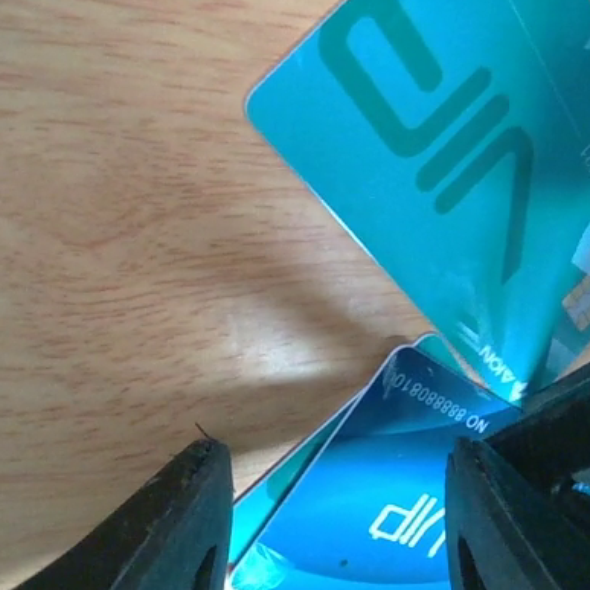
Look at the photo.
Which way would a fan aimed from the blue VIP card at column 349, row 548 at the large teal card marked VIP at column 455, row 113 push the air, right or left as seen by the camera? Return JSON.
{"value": "right"}

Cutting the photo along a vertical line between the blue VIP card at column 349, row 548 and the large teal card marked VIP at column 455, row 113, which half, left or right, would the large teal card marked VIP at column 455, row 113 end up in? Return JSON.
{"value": "right"}

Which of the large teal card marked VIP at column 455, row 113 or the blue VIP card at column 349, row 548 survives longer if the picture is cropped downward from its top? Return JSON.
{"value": "the blue VIP card"}

